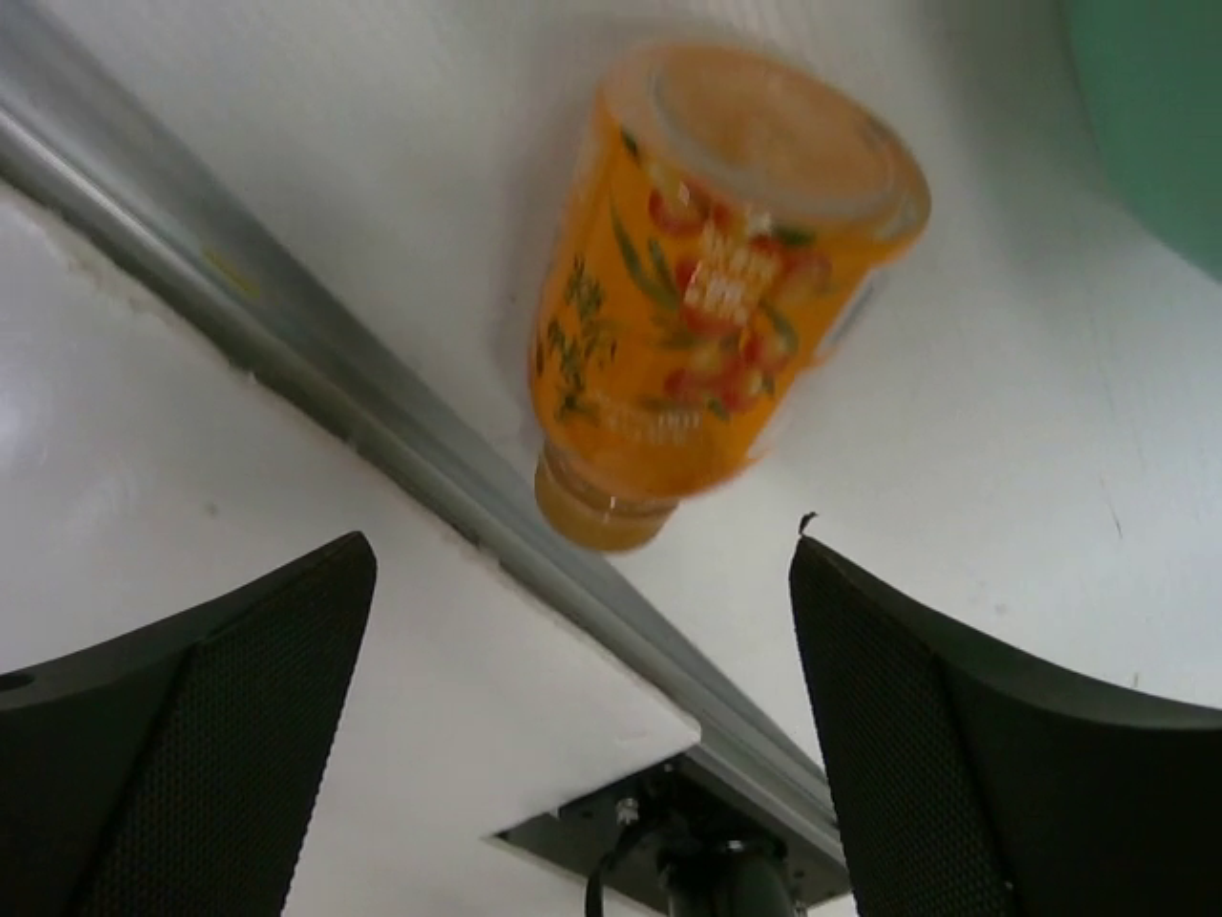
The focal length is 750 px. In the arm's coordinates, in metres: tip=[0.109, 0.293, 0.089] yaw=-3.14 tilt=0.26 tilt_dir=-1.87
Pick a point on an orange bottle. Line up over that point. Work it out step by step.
Orange bottle: at (739, 201)
Spot straight below the gripper: (575, 480)
Offset right in the picture: about 0.027 m
Offset up in the picture: about 0.067 m
Picture right, in the arm's axes = (cos(yaw), sin(yaw)) = (cos(-3.14), sin(-3.14)) = (-1.000, -0.002)
Picture up, in the arm's axes = (-sin(yaw), cos(yaw)) = (0.002, -1.000)
Move = offset right * picture right + offset up * picture up = 0.027 * (-1.000, -0.002) + 0.067 * (0.002, -1.000) = (-0.027, -0.067) m
New position = tip + move = (0.109, 0.293) + (-0.027, -0.067) = (0.082, 0.226) m
Distance to move = sqrt((-0.027)^2 + (-0.067)^2) = 0.072 m
Lined up before the move (within 0.02 m)? 0.072 >= 0.02, so no
